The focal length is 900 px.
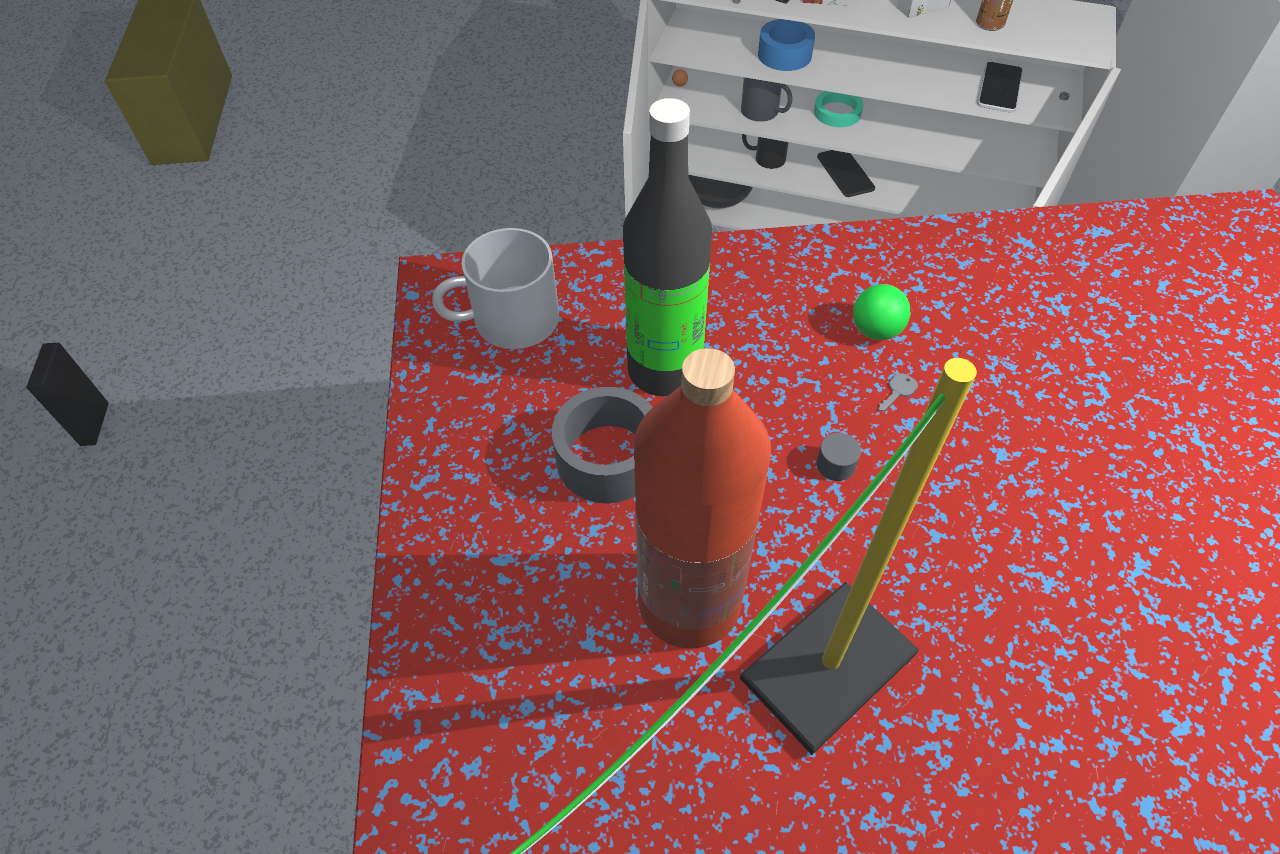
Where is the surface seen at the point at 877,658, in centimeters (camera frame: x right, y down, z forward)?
(19.0, 18.5, 71.7)

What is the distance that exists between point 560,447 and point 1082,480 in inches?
18.97

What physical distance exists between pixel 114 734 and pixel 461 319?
1.22 m

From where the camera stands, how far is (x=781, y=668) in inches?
28.07

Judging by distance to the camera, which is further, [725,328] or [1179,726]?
[725,328]

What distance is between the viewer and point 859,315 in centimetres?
90.2

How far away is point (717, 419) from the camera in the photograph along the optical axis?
1.720 feet

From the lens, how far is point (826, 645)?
72.4 cm

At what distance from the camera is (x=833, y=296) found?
3.172 feet

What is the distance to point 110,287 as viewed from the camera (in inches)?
88.95

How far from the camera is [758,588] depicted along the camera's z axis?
76.9 centimetres

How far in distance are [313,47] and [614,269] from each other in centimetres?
237.3

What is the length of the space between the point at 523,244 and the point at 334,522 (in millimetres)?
1135

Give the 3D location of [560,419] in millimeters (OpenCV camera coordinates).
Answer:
(-72, -7, 816)

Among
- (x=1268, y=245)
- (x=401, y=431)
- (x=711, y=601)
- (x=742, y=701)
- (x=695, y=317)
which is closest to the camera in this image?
(x=711, y=601)

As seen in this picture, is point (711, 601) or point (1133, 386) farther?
point (1133, 386)

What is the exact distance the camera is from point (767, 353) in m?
0.92
